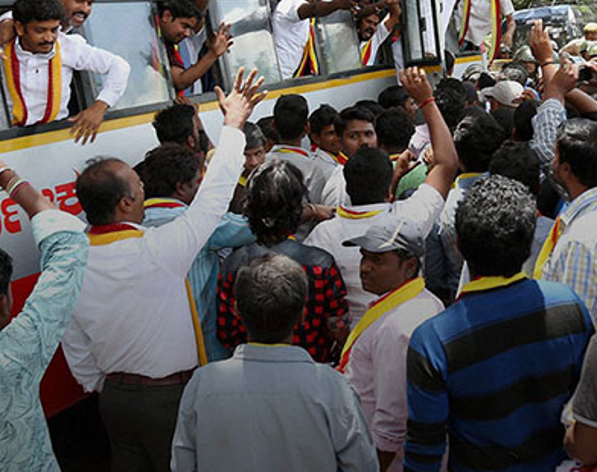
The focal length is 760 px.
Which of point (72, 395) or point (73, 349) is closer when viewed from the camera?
point (73, 349)

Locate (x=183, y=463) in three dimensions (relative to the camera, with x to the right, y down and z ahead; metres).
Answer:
(-0.33, 0.67, 2.35)

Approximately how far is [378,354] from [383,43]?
602cm

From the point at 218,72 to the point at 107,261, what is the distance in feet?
11.4

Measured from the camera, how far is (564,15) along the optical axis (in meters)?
17.5

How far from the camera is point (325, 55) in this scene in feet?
23.6

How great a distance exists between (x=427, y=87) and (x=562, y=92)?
35.6 inches

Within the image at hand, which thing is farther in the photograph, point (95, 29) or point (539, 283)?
point (95, 29)

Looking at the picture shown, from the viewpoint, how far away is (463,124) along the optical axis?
349cm

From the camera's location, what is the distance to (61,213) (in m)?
2.44

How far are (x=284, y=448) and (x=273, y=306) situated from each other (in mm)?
403

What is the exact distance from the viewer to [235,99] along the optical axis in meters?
3.20

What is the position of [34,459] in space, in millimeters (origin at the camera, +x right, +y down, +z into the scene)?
(-792, 667, 2450)

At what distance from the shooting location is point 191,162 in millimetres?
3513

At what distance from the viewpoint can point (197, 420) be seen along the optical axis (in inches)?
90.7

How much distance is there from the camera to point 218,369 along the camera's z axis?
2282mm

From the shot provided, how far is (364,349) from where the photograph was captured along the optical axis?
257cm

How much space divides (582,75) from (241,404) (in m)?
4.67

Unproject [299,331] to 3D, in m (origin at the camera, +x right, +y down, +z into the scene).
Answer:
(0.01, 0.37, 3.05)

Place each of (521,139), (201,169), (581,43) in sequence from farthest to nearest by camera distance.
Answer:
1. (581,43)
2. (521,139)
3. (201,169)

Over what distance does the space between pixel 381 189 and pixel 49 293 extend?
1.32m

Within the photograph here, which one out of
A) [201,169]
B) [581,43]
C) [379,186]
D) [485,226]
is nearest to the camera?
[485,226]

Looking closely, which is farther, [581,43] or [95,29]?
[581,43]
